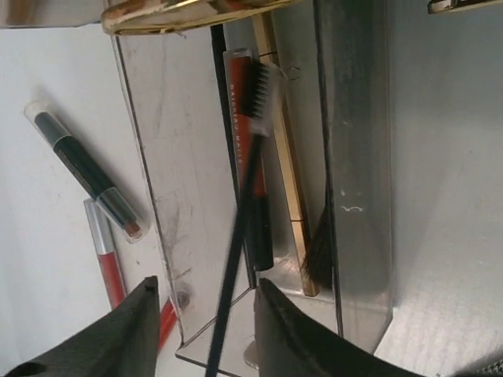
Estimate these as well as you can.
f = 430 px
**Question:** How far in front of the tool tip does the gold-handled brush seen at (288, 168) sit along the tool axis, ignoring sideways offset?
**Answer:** About 64 mm

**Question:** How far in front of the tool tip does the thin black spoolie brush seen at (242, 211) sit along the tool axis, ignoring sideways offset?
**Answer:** About 59 mm

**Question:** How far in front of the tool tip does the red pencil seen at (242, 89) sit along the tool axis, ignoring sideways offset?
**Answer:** About 84 mm

